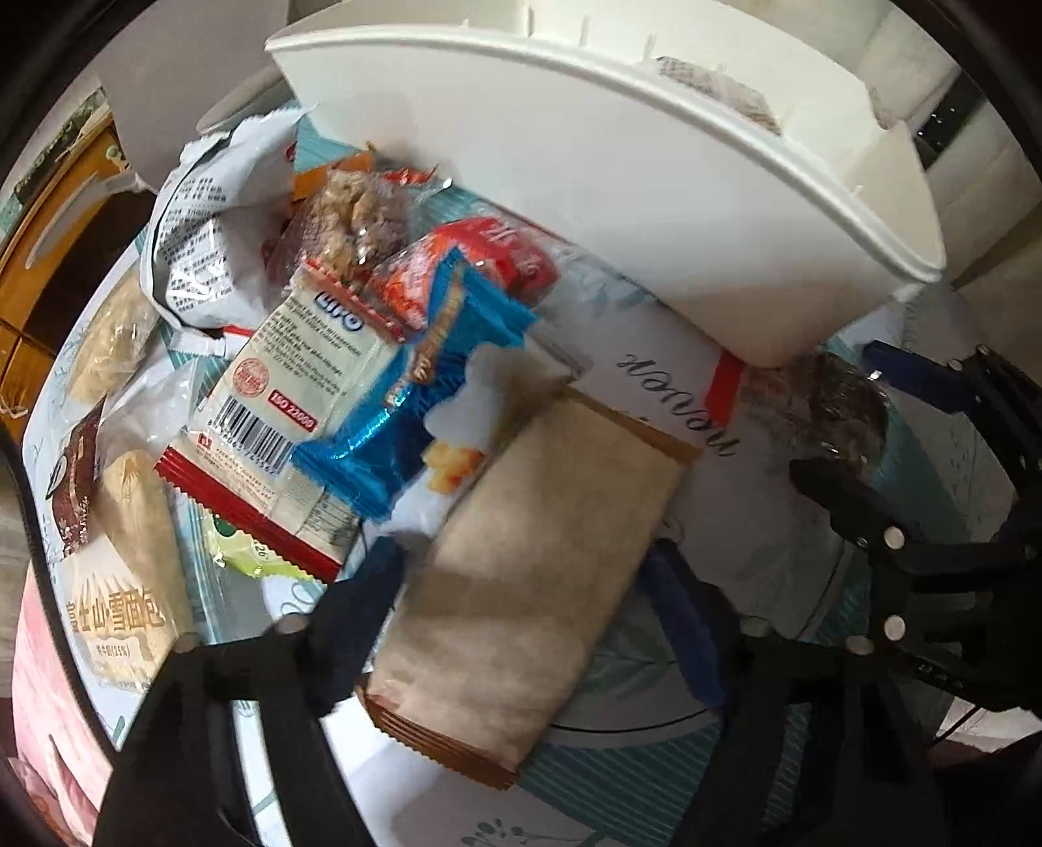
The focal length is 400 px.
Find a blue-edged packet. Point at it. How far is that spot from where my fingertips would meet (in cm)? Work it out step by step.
Where the fingertips would meet: pixel (517, 547), depth ~ 13.1 cm
Blue-edged packet: pixel (479, 342), depth ~ 10.4 cm
Ahead = object depth - fingertip depth = 10.4 - 13.1 = -2.7 cm
Right of the fingertips ~ -1.0 cm
Down from the fingertips ~ -6.1 cm
Straight-line distance = sqrt(ahead**2 + right**2 + down**2) = sqrt((-2.7)**2 + (-1.0)**2 + (-6.1)**2) = 6.7 cm
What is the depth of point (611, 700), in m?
0.11
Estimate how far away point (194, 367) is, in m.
0.13
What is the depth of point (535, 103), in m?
0.08
